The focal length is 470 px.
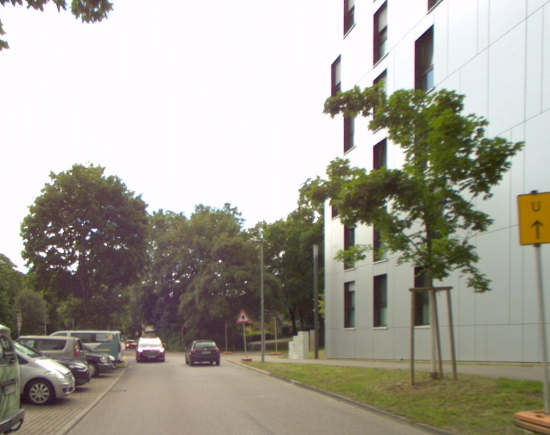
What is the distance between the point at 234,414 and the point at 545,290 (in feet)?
31.6

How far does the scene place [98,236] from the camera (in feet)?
84.1

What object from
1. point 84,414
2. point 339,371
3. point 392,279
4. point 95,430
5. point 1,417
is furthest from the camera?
point 392,279

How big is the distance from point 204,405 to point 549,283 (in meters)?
9.83

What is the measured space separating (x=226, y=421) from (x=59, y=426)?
125 inches

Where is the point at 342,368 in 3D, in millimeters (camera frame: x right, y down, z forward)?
(2057, 4689, 15065)

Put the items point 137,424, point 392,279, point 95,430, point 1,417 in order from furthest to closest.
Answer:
point 392,279 → point 137,424 → point 95,430 → point 1,417

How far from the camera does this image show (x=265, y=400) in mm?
10491

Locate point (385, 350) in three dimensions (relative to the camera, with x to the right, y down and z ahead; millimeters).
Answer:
(4445, 5491, 20375)

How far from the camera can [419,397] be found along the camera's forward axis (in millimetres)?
9269

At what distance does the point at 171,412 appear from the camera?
8.77 metres

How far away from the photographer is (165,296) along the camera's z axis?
184ft

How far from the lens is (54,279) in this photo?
26651 millimetres

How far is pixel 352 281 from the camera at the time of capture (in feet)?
78.7

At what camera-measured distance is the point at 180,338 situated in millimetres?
49978

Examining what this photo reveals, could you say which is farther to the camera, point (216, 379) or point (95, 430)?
point (216, 379)

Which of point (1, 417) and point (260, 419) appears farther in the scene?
point (260, 419)

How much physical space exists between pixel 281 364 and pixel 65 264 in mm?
14003

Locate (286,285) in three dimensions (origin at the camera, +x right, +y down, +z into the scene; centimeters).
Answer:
(103, 794, 5803)

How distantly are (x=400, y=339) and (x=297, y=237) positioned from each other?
38668 mm

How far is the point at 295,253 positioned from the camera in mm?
58627

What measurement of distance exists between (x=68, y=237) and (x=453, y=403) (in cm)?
2405

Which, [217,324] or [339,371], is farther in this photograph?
[217,324]
